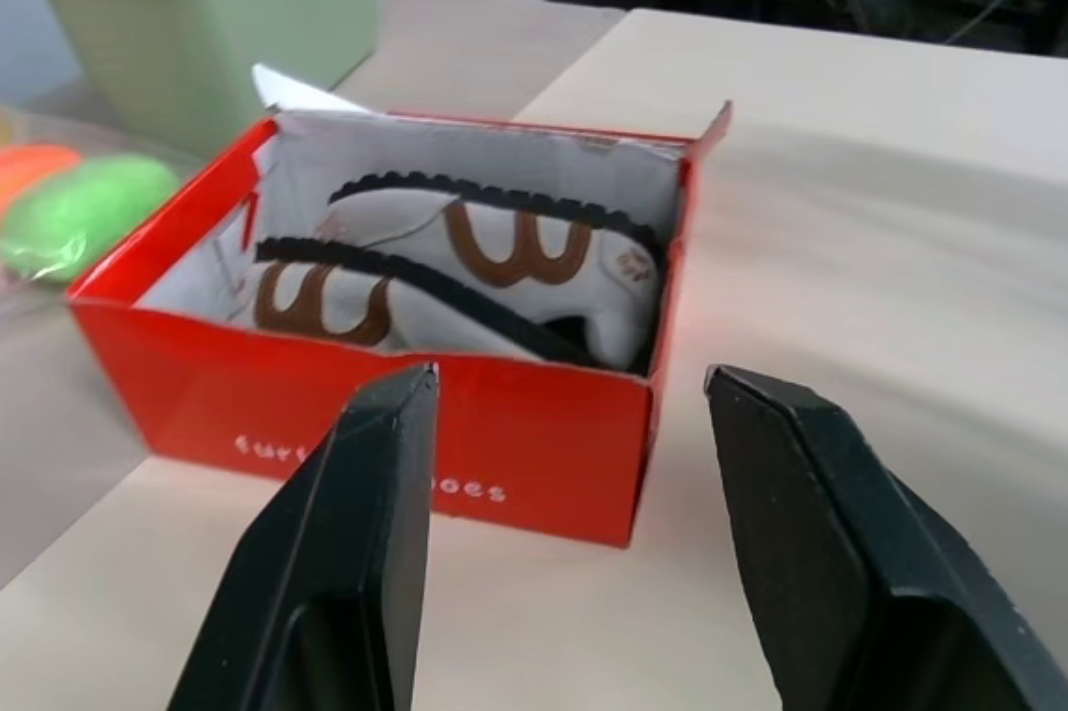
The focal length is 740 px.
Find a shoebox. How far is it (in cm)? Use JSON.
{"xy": [577, 463], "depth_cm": 23.7}
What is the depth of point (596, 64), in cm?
61.2
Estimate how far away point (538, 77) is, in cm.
59.8
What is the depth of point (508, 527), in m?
0.268
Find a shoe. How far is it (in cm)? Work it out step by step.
Location: (312, 288)
Opposite edges: (248, 276), (558, 336)
Size in pixels = sqrt((558 - 248)^2 + (336 - 276)^2) = 316 px
Physical size: about 12.3 cm
Distance = focal length * physical size / size in pixels = 740 * 12.3 / 316 = 28.8 cm
